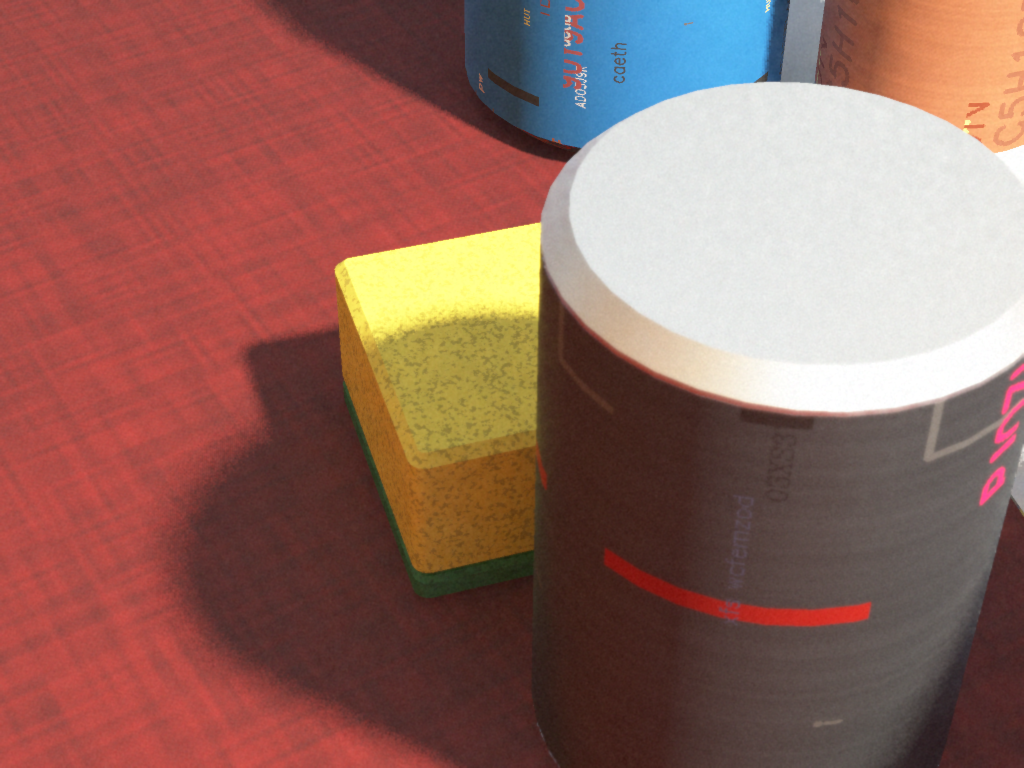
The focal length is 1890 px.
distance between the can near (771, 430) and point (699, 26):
0.209m
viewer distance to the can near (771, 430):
0.245m
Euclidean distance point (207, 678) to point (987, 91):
0.218m
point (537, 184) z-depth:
0.456m
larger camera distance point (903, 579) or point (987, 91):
point (987, 91)
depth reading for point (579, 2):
0.429m
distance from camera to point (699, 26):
0.434m
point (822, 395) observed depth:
0.242m
